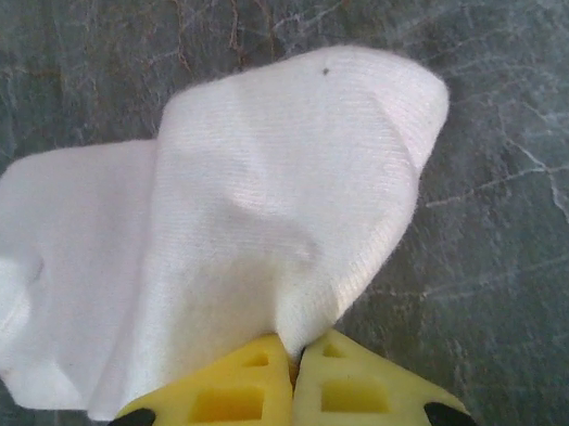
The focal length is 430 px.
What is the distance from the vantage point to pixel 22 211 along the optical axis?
5.41 inches

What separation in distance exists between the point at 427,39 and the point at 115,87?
99 mm

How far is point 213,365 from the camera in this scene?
0.078m

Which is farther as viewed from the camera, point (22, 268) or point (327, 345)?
point (22, 268)

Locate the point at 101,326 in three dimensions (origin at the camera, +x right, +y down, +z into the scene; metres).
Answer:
(-0.052, 0.032, 0.124)

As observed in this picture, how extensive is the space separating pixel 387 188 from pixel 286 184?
0.018m

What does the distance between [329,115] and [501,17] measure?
1.66 inches

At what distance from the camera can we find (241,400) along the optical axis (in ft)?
0.241

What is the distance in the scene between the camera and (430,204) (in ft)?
0.304

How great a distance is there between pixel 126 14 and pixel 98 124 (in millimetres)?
37

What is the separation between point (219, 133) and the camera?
0.084 meters

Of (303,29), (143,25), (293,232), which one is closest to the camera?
(293,232)

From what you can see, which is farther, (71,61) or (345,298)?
(71,61)

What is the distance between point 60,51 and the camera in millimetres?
153

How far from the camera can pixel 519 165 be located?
0.275 ft

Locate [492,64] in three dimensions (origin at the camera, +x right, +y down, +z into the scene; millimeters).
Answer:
(43, -31, 85)

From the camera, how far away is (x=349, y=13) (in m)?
0.100

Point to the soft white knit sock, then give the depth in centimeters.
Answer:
[236, 219], 8.0 centimeters
